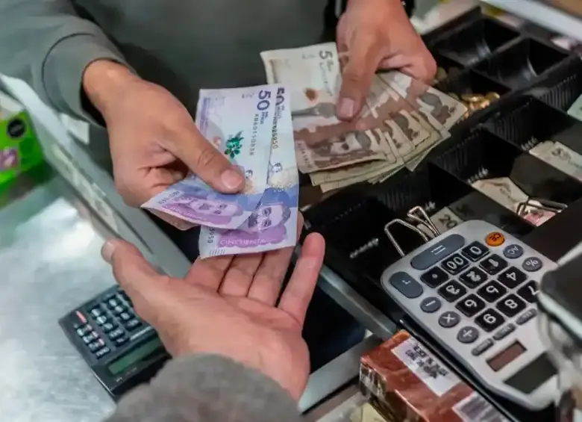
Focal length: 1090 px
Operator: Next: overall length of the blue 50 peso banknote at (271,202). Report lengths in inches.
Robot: 5.7 inches
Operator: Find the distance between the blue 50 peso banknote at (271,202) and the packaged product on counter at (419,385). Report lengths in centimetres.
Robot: 25.2 centimetres
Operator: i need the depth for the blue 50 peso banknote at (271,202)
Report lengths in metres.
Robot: 0.962 metres
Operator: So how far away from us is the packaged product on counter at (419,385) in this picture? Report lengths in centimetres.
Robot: 77.6 centimetres
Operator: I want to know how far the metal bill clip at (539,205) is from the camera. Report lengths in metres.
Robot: 0.956 metres
